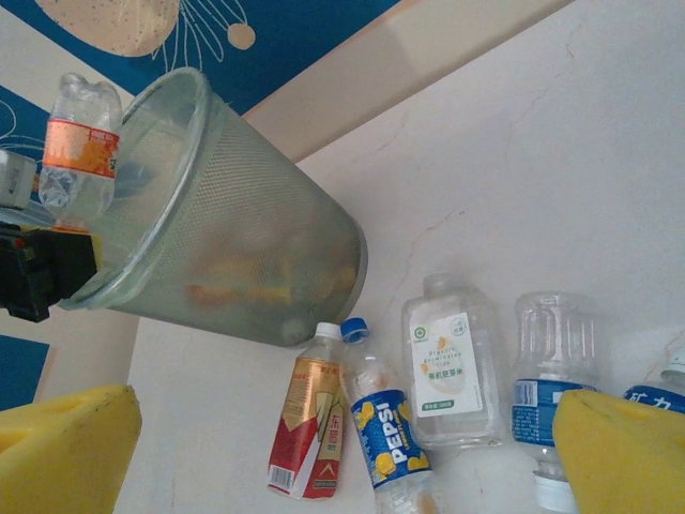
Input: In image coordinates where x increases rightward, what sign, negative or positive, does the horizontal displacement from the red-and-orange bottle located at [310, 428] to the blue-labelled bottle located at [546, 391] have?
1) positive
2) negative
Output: 1)
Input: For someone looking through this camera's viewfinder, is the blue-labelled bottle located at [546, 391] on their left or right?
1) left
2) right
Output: 2)
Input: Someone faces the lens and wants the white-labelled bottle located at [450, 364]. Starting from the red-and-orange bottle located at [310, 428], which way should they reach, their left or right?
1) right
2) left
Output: 2)
